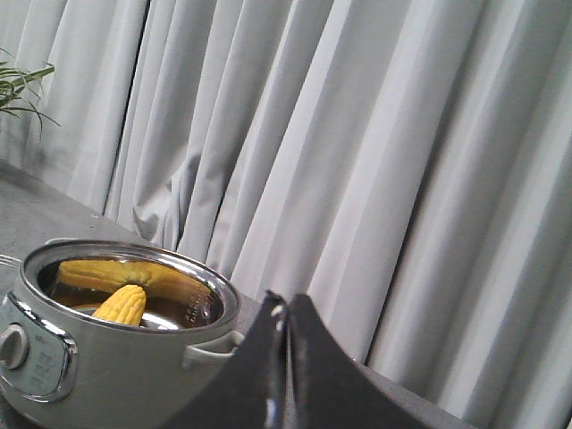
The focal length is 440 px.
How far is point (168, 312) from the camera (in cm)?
60.0
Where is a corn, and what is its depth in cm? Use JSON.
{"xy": [123, 307], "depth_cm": 51.2}
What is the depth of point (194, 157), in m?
1.019
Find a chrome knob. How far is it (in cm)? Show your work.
Pixel: (14, 344)
Edge pixels: (14, 323), (14, 368)
Size in the image = 368 - 323 = 45 px
Physical size ≈ 3.9 cm
Depth = focal length × physical size / size in the image = 440 × 3.9 / 45 = 38.1 cm
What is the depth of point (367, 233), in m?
0.765
